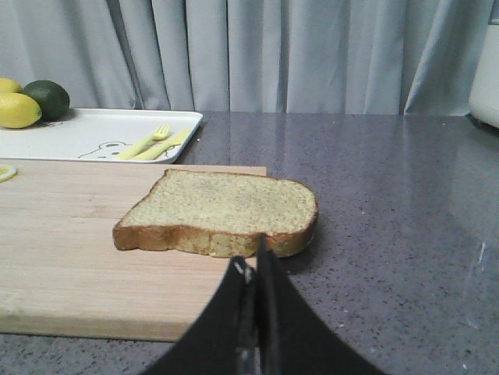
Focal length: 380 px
- Sideways adjustment for the brown crust at (x=189, y=238)? Roughly is fine.
- Left: 4 cm
- By how much should the gripper move forward to bring its tips level with the brown crust at (x=189, y=238)? Roughly is fine.
- About 14 cm
- Approach-axis distance from fingertips to the cutting board at (x=68, y=284), please. Roughly is fine.
- About 10 cm
- left/right distance from the fingertips to the cutting board at (x=68, y=284)
Roughly is fine.
- Left: 11 cm
